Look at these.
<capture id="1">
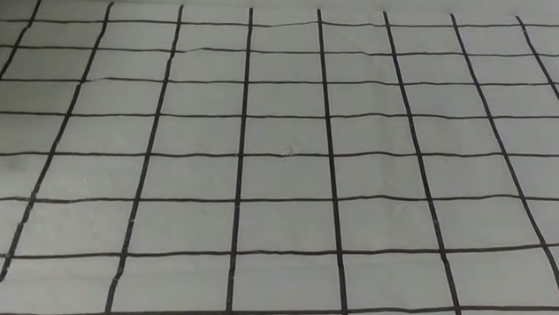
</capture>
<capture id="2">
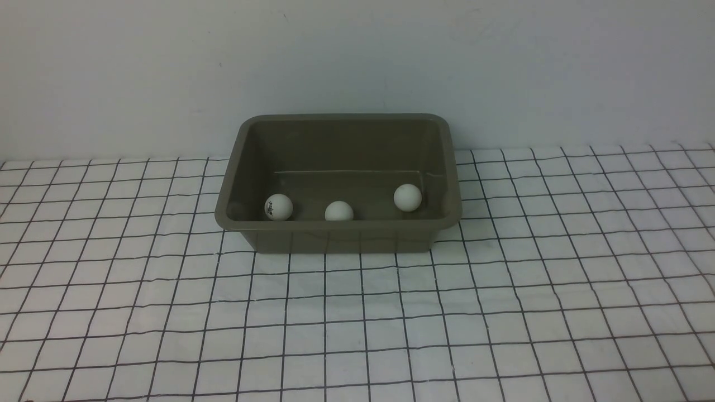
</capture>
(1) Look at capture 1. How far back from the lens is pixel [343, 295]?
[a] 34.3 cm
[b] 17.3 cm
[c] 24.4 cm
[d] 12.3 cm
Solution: [a] 34.3 cm
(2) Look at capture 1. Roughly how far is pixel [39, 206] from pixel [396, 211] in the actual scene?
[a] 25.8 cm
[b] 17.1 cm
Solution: [b] 17.1 cm
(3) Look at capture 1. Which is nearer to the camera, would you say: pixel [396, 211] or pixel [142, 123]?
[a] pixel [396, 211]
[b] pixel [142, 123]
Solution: [a] pixel [396, 211]
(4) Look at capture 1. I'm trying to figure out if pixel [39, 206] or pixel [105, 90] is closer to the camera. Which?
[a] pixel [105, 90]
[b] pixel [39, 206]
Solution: [b] pixel [39, 206]
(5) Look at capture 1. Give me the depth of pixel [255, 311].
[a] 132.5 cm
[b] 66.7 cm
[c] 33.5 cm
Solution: [c] 33.5 cm
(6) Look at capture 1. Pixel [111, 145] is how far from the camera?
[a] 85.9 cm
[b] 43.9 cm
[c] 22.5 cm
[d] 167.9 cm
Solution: [b] 43.9 cm
